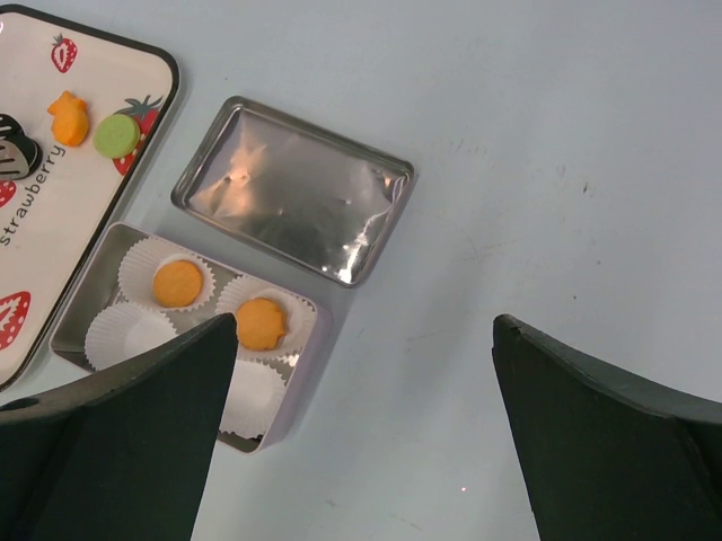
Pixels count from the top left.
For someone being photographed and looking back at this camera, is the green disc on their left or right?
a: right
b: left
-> a
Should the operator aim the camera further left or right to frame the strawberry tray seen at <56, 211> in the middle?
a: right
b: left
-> b
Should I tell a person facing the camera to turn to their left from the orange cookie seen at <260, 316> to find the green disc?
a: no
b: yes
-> a
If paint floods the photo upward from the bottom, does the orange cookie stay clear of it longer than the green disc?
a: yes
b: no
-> b
